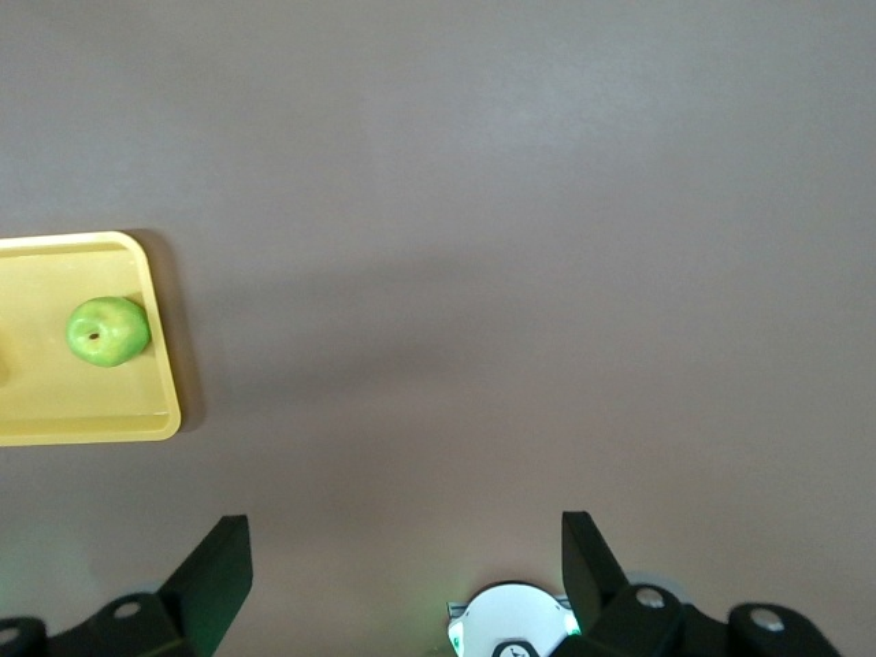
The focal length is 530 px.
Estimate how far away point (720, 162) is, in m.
0.556
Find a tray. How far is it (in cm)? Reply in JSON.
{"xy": [82, 409], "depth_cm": 69.8}
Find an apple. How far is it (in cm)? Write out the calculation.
Pixel: (108, 331)
Edges: (98, 297), (116, 366)
Span in pixels = √((116 − 98)² + (366 − 297)²) = 71 px
Real span ≈ 8.1 cm
Distance = focal length × real span / span in pixels = 530 × 8.1 / 71 = 60.5 cm
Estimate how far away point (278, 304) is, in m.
0.637
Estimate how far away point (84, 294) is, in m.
0.651
